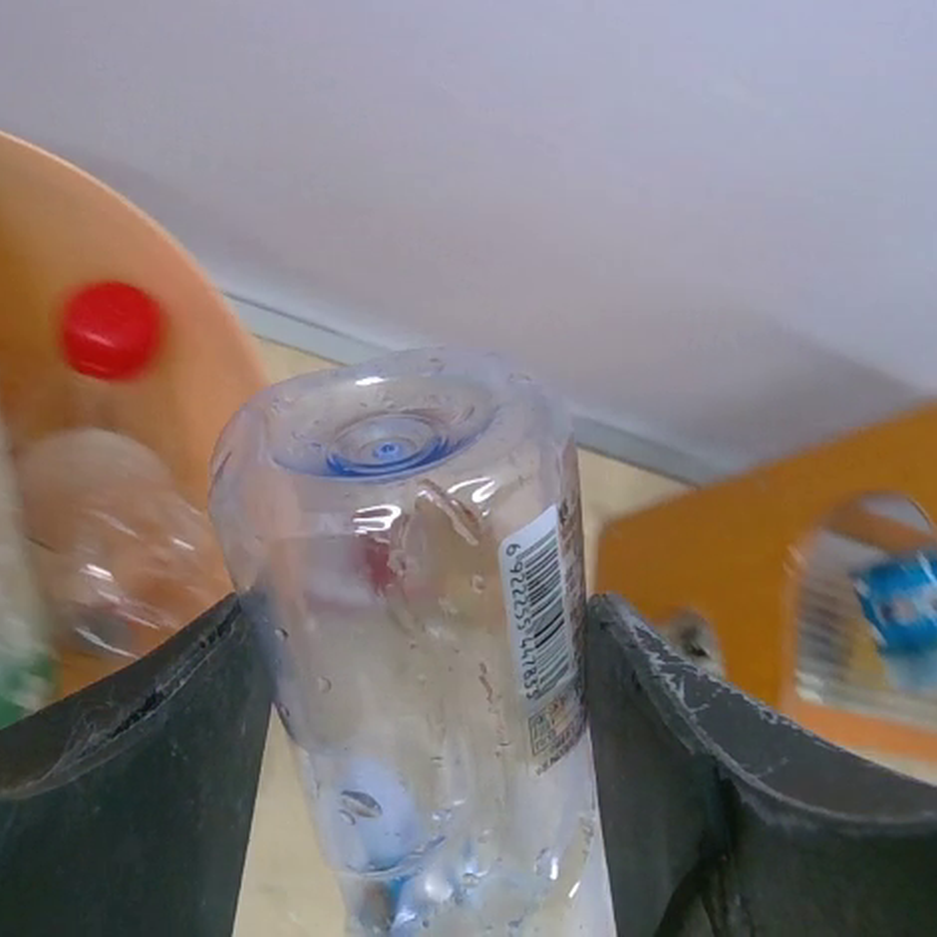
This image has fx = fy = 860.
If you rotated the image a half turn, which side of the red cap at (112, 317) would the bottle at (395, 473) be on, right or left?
Left

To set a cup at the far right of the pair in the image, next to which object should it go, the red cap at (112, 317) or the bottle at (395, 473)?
The bottle

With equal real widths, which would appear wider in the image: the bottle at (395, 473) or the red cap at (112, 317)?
The bottle

